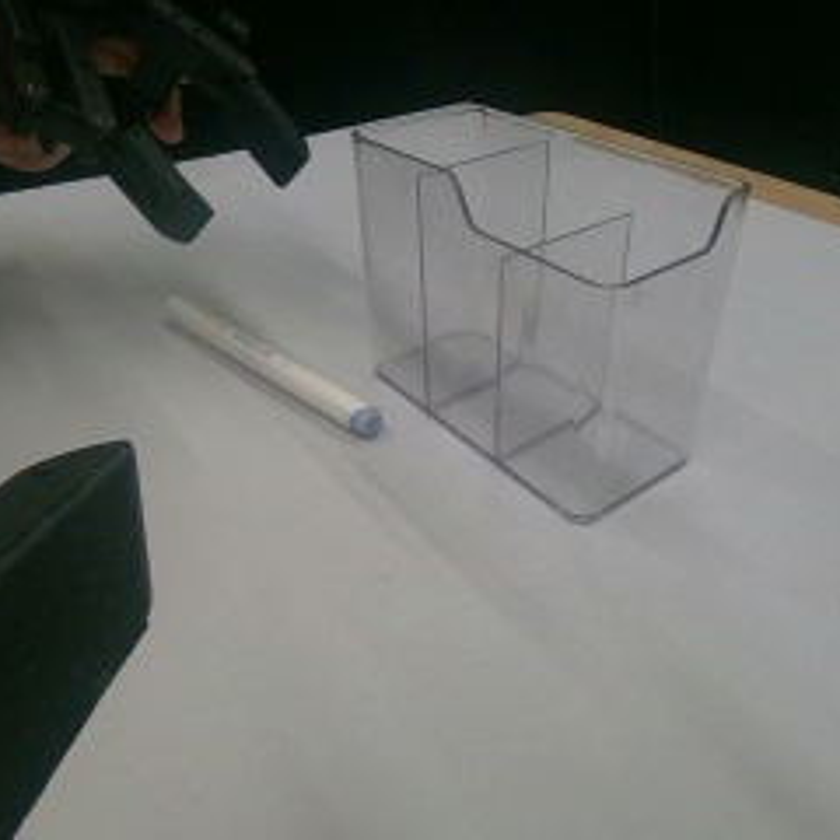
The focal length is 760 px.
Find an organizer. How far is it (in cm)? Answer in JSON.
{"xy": [526, 365], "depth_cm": 23.8}
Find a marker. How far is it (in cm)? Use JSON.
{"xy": [313, 393], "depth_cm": 30.0}
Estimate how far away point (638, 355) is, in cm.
21.9
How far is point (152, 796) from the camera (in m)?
0.18
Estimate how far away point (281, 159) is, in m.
0.33
